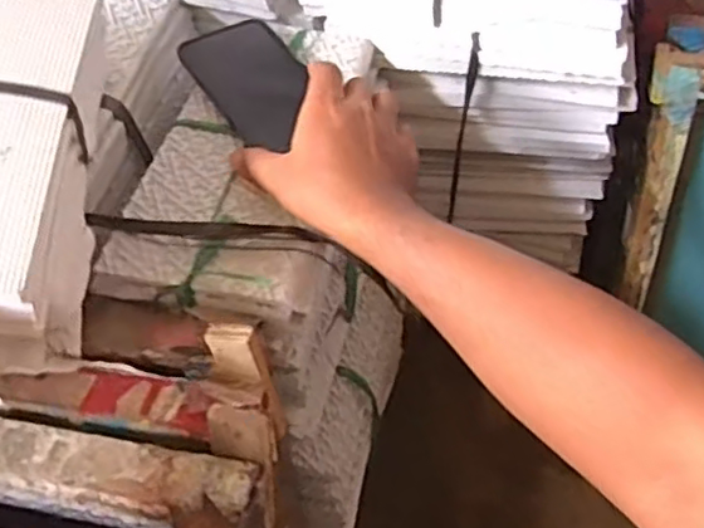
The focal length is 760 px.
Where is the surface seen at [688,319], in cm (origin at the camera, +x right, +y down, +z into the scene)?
(40.3, 6.8, 85.7)

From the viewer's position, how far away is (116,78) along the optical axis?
0.642 m

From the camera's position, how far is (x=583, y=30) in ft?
2.025

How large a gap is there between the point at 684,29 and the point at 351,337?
435 mm

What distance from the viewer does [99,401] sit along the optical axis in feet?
1.677

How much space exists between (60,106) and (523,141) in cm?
41.2

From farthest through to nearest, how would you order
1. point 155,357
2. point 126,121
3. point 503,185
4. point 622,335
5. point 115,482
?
point 503,185
point 126,121
point 155,357
point 115,482
point 622,335

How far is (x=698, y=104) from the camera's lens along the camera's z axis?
67.1cm

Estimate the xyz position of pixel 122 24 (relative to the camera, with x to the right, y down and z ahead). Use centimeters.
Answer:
(-18.7, -20.2, 68.0)

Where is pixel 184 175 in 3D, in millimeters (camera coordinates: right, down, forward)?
(-119, -66, 589)

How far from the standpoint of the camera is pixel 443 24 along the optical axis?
2.154 ft

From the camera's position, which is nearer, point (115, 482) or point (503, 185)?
point (115, 482)

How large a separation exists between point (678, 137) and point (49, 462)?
1.891 feet

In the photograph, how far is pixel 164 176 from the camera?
590mm

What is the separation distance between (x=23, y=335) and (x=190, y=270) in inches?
4.71

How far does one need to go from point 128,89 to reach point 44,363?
26.1 centimetres

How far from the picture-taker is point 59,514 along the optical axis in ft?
1.591

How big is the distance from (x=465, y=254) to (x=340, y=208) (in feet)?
0.321

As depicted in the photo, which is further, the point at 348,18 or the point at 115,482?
the point at 348,18

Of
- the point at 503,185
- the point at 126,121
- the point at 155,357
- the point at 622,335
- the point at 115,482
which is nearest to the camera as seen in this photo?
the point at 622,335

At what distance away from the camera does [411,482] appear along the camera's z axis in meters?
0.886

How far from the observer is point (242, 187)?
58.2cm

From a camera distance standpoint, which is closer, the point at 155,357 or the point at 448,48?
the point at 155,357
